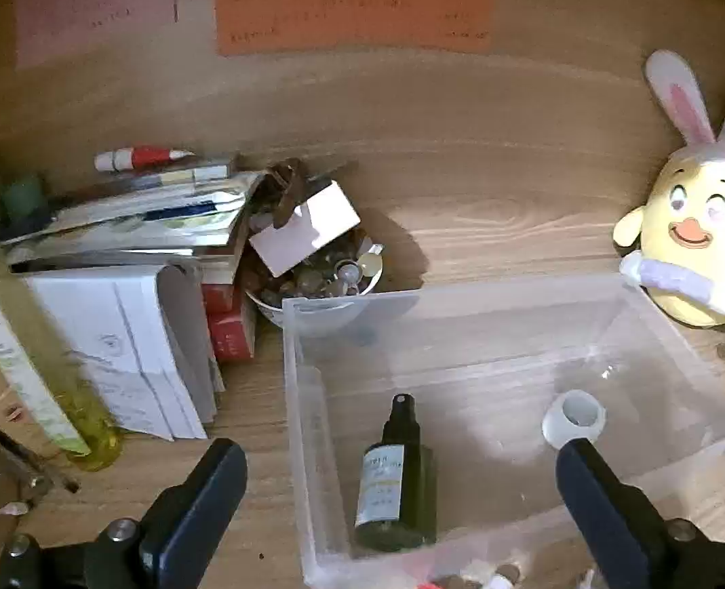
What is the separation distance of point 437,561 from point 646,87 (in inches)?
17.16

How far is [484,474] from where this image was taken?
0.771ft

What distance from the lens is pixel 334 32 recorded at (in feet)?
0.870

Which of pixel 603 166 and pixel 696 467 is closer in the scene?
pixel 696 467

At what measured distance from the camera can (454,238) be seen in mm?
391

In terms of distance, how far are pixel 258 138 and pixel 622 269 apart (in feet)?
1.198

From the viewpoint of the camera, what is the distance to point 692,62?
0.924 ft

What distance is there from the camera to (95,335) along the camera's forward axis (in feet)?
0.657

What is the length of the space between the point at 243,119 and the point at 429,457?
10.69 inches

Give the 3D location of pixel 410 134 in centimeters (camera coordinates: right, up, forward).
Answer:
(3.7, 13.2, 32.5)

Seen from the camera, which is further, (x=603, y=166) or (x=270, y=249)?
(x=603, y=166)

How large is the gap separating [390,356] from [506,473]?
0.113 meters

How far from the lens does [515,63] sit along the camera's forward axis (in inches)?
11.54

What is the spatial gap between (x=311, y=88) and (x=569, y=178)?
0.842ft

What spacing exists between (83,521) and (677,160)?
0.580 m

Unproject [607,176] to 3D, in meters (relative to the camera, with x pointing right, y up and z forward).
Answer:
(0.250, 0.129, 0.369)

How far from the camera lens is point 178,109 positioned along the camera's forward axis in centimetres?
27.9

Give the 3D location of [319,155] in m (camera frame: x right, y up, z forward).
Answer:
(-0.036, 0.112, 0.324)

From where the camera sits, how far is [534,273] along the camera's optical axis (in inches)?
16.48

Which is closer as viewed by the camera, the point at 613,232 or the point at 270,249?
the point at 270,249

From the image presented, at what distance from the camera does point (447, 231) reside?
1.263 ft

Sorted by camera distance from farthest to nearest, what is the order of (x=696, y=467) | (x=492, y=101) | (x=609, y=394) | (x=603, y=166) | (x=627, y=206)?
(x=627, y=206) → (x=603, y=166) → (x=492, y=101) → (x=609, y=394) → (x=696, y=467)

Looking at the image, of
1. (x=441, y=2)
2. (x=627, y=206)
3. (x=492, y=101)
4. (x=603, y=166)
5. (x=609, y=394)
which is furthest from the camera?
(x=627, y=206)
